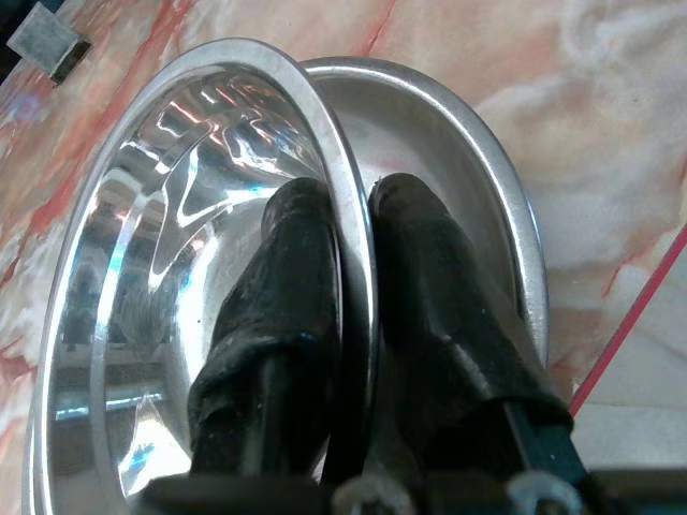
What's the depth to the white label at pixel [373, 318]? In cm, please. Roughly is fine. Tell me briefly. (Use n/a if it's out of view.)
n/a
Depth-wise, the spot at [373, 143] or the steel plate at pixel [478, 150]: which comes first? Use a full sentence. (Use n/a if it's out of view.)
In the depth comparison of the spot at [373, 143] and the steel plate at pixel [478, 150], the closer one is the steel plate at pixel [478, 150].
